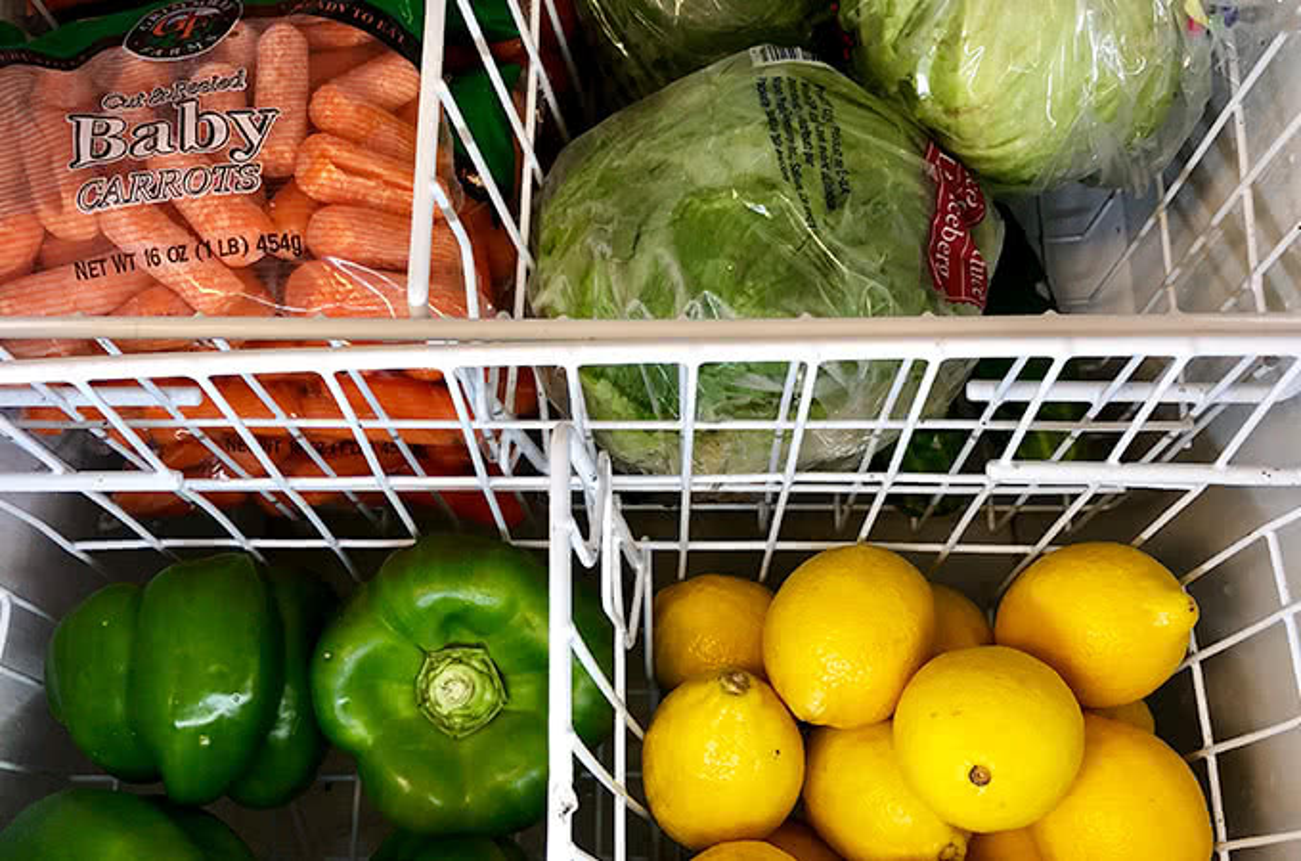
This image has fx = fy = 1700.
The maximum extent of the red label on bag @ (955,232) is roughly 5.3 cm.
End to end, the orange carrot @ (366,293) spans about 6.5 cm.
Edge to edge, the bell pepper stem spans 3.1 cm.
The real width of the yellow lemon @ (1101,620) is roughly 6.1 cm.
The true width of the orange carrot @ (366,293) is 1.6 cm.
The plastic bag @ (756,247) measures 15.0 cm across.
